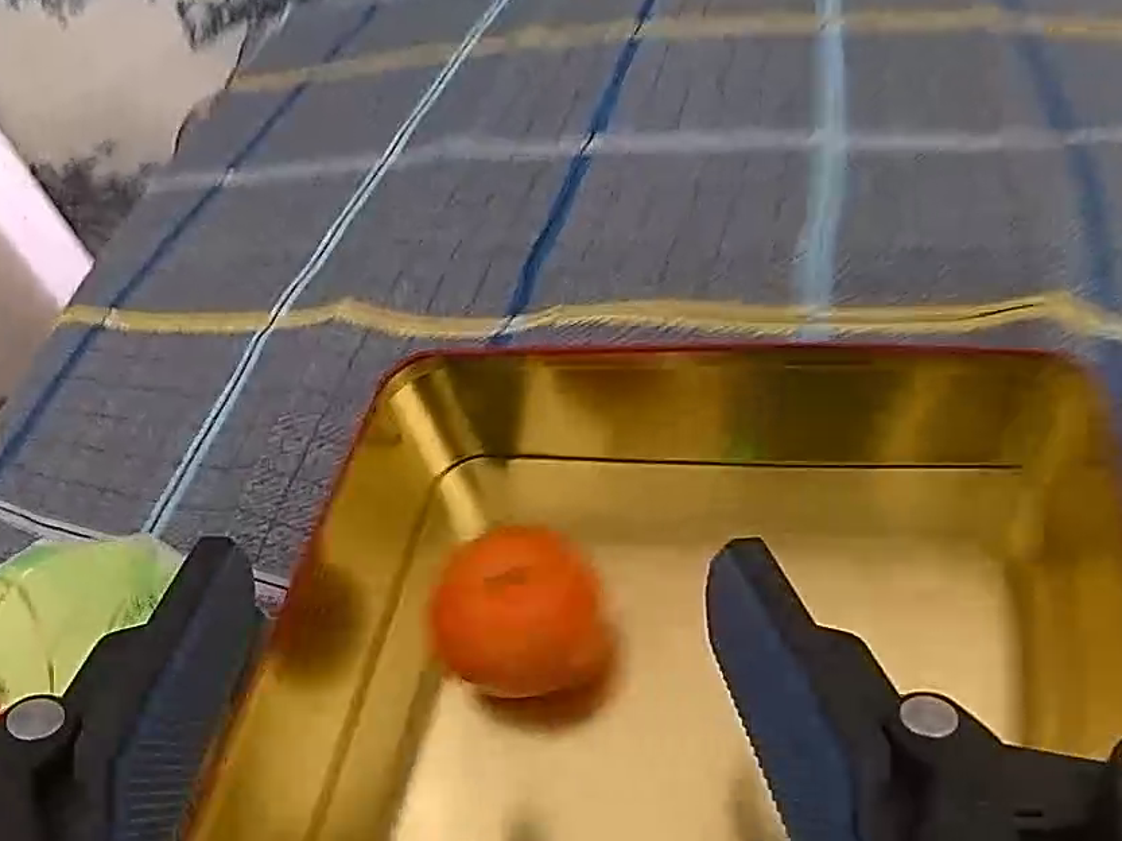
Quick check: width of the orange fruit at (517, 603), in centimetres? 3.9
How far is the green packet from where the picture was taken, in centimetres? 18.1
